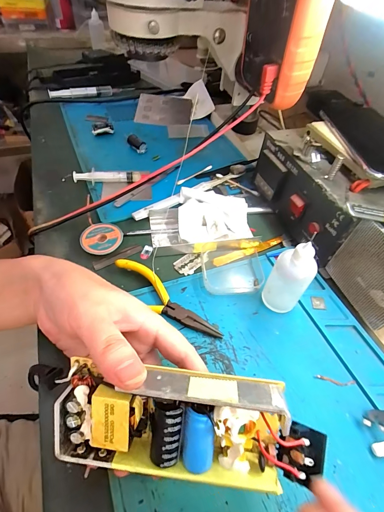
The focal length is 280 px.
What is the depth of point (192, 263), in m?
0.316
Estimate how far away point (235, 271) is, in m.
0.303
